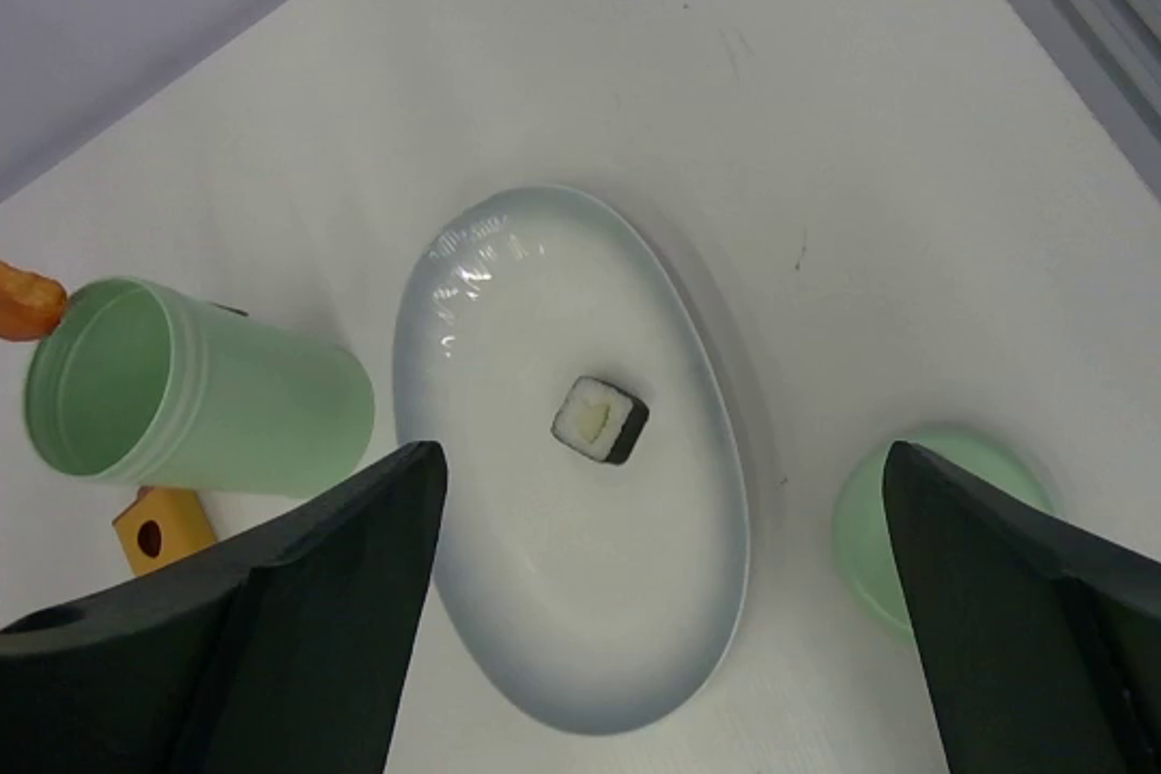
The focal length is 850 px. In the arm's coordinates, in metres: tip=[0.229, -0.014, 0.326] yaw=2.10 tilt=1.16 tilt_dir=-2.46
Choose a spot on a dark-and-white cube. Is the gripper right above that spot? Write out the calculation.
Dark-and-white cube: at (600, 422)
Spot straight below the gripper: (856, 536)
Error right in the image ~ -0.134 m
Error up in the image ~ 0.063 m
Image right, in the arm's axes = (cos(yaw), sin(yaw)) = (cos(2.10), sin(2.10)) = (-0.505, 0.863)
Image up, in the arm's axes = (-sin(yaw), cos(yaw)) = (-0.863, -0.505)
Move = error right * image right + error up * image up = -0.134 * (-0.505, 0.863) + 0.063 * (-0.863, -0.505) = (0.013, -0.147) m
Target = tip + move = (0.229, -0.014) + (0.013, -0.147) = (0.242, -0.161) m
Distance to move = sqrt(0.013**2 + (-0.147)**2) = 0.148 m
Lined up (within 0.02 m)? 0.148 >= 0.02, so no
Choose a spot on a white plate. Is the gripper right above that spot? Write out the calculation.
White plate: at (555, 581)
Spot straight below the gripper: (856, 536)
Error right in the image ~ -0.170 m
Error up in the image ~ -0.022 m
Image right, in the arm's axes = (cos(yaw), sin(yaw)) = (cos(2.10), sin(2.10)) = (-0.505, 0.863)
Image up, in the arm's axes = (-sin(yaw), cos(yaw)) = (-0.863, -0.505)
Move = error right * image right + error up * image up = -0.170 * (-0.505, 0.863) + (-0.022) * (-0.863, -0.505) = (0.105, -0.136) m
Target = tip + move = (0.229, -0.014) + (0.105, -0.136) = (0.334, -0.150) m
Distance to move = sqrt(0.105**2 + (-0.136)**2) = 0.172 m
Lined up (within 0.02 m)? 0.172 >= 0.02, so no
